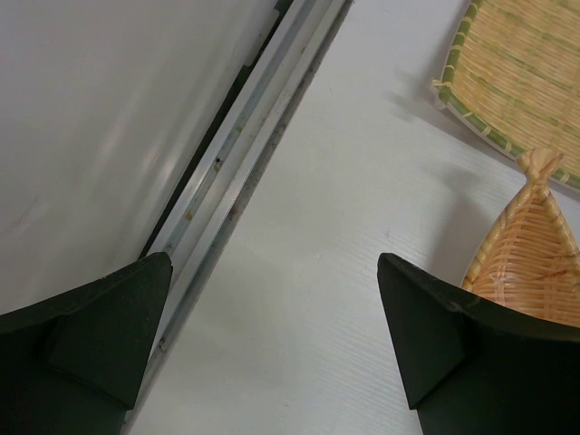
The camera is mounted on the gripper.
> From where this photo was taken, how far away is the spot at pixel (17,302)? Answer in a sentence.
It's about 25.4 cm away.
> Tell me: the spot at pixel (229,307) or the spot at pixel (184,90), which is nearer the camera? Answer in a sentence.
It's the spot at pixel (229,307).
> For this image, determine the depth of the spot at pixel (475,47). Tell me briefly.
27.5 cm, roughly.
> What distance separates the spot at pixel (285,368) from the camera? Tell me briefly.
24.2 cm.
